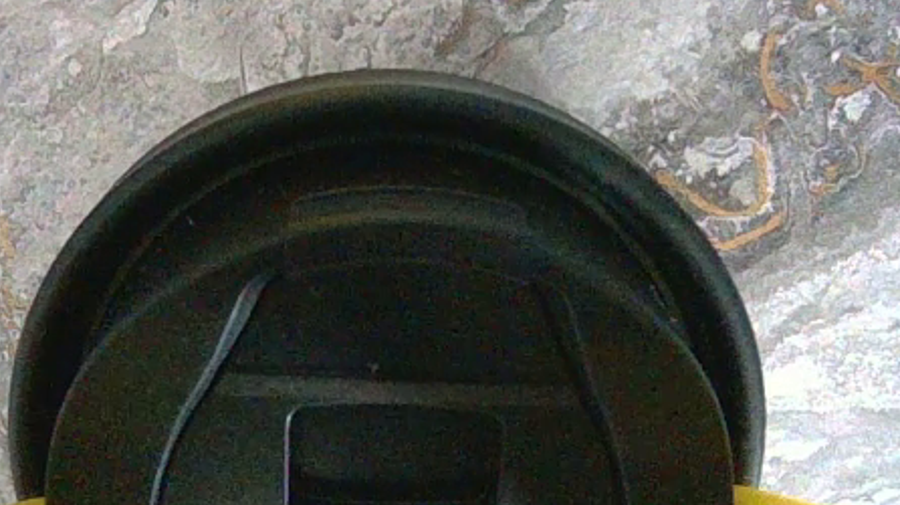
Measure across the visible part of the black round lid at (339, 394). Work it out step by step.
Real size ≈ 8.6 cm
Endpoints: (13, 394), (759, 394)
Size in pixels = 759 − 13 = 746 px
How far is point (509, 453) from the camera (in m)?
0.077
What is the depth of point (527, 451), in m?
0.077
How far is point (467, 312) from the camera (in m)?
0.074
